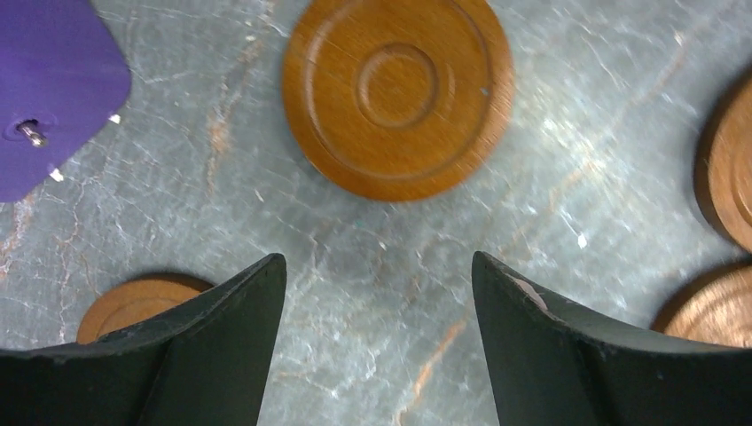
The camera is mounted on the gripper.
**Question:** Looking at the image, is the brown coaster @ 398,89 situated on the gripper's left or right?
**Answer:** right

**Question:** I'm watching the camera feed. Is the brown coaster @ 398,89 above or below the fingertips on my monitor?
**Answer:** Above.

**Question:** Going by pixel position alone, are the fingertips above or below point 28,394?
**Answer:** Above.

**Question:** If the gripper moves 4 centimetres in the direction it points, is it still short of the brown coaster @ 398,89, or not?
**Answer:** Yes.

